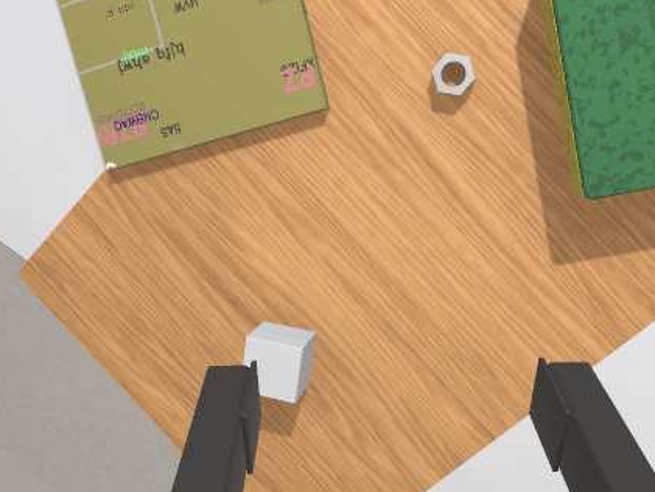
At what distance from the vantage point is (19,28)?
0.376 m

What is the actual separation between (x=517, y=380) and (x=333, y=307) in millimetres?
111

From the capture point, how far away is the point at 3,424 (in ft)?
4.634

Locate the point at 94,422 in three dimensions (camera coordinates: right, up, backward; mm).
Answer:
(-518, -393, -1358)

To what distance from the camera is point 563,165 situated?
0.320 meters

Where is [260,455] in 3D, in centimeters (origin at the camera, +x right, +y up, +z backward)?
(-4.2, -13.2, -38.3)

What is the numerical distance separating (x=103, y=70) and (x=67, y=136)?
0.050 metres

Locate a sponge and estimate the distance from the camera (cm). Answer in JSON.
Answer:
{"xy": [652, 52], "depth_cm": 27.0}

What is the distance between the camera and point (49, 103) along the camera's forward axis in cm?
37.9

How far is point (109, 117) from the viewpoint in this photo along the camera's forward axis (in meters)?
0.361

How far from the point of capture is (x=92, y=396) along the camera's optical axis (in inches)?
53.10

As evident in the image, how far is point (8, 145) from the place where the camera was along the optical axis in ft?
1.278

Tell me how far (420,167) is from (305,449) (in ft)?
0.603

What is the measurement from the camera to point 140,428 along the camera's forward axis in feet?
4.378

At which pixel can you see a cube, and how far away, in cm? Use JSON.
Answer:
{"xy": [280, 360], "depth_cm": 33.5}

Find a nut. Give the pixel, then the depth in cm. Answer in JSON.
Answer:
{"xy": [447, 63], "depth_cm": 31.6}

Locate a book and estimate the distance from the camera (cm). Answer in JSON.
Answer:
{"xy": [179, 17], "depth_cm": 34.3}

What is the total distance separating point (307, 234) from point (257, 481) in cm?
16.3
